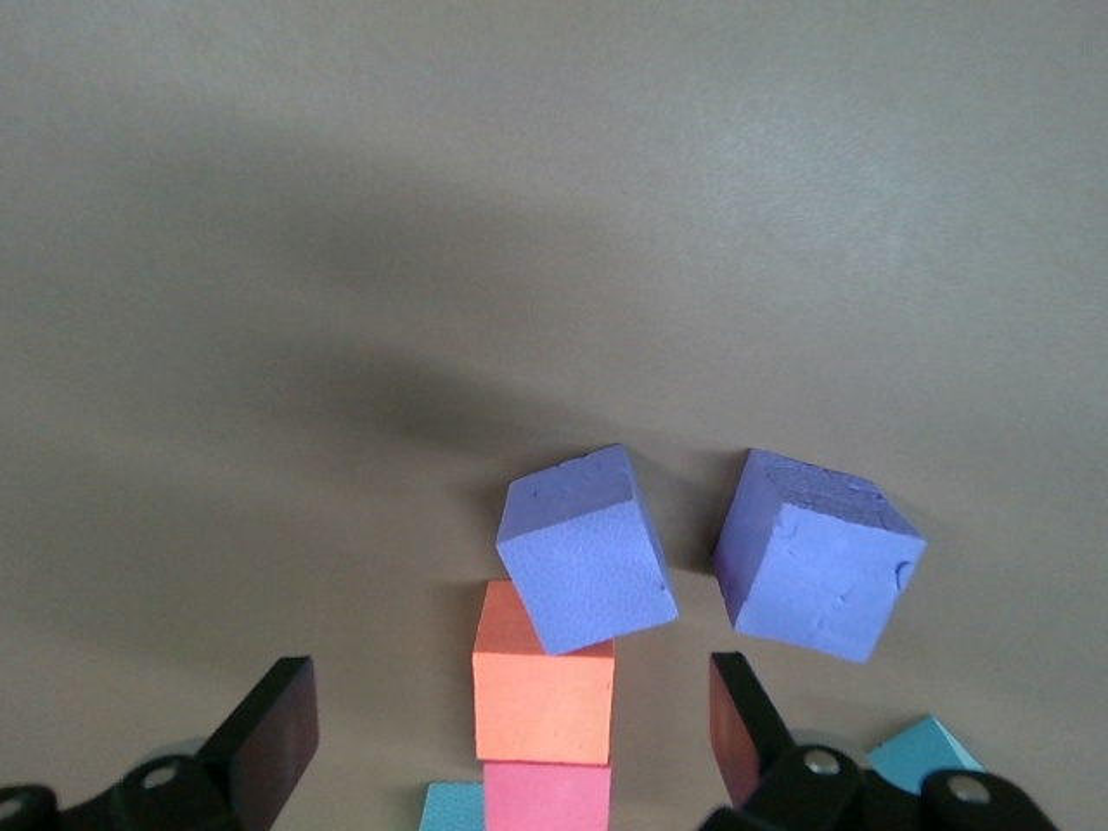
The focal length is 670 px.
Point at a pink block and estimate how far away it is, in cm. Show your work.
Position in the image: (537, 797)
Edge pixels: (485, 796), (608, 796)
Apparent span = 608 - 485 = 123 px
Real span ≈ 5.7 cm
Depth = focal length · real span / apparent span = 670 · 5.7 / 123 = 31.0 cm
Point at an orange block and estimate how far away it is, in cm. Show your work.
Position in the image: (544, 705)
Edge pixels: (472, 669), (612, 675)
Apparent span = √((612 - 472)² + (675 - 669)²) = 140 px
Real span ≈ 6.1 cm
Depth = focal length · real span / apparent span = 670 · 6.1 / 140 = 29.2 cm
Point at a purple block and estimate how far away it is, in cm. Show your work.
Position in the image: (818, 554)
Edge pixels: (724, 529), (902, 588)
Apparent span = √((902 - 724)² + (588 - 529)²) = 188 px
Real span ≈ 7.7 cm
Depth = focal length · real span / apparent span = 670 · 7.7 / 188 = 27.4 cm
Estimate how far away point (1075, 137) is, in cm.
26.6
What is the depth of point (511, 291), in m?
0.298
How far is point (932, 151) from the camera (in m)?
0.271
